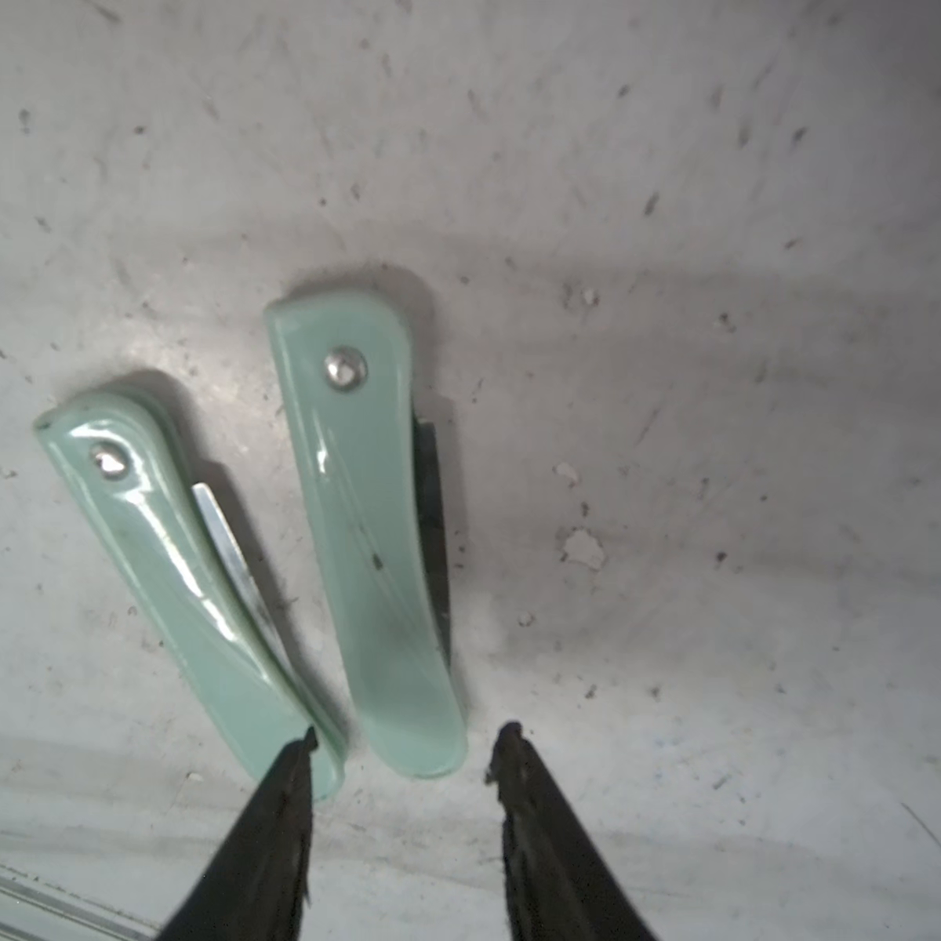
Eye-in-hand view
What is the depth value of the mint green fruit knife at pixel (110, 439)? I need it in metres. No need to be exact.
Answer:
About 0.09 metres.
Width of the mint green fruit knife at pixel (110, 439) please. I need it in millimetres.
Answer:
About 21 millimetres.
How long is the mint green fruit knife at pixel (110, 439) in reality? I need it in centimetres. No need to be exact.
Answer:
About 9 centimetres.
